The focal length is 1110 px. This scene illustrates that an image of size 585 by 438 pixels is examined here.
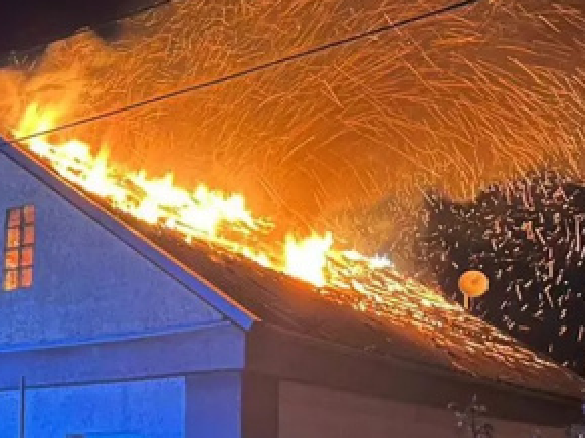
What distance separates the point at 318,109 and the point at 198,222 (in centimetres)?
377

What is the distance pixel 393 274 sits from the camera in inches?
754

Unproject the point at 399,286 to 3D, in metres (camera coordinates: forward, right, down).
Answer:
(17.86, 1.68, 1.08)

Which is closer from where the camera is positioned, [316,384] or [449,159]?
[316,384]

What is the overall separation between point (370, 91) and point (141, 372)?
22.3 ft

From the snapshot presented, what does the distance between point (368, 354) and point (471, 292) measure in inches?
497

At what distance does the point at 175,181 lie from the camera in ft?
48.8

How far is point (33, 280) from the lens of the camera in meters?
10.9

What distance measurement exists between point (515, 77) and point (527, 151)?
1555 mm

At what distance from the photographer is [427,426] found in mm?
12216

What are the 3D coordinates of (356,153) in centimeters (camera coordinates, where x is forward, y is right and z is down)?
(1745, 97, -99)

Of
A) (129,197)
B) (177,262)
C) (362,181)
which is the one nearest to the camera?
(177,262)

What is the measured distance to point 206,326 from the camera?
9538 mm

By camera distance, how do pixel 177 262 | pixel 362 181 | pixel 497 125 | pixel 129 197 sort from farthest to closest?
pixel 362 181, pixel 497 125, pixel 129 197, pixel 177 262

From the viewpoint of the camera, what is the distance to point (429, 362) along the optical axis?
11.5 m

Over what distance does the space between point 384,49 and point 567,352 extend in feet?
44.1

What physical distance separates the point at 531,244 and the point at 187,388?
15.1m

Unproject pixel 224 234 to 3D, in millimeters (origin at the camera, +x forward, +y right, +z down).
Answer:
(13318, -826, 182)

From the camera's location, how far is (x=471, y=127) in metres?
15.2

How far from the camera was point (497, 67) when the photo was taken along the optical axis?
1369 centimetres

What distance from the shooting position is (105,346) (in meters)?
10.3

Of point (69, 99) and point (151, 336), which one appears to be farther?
point (69, 99)
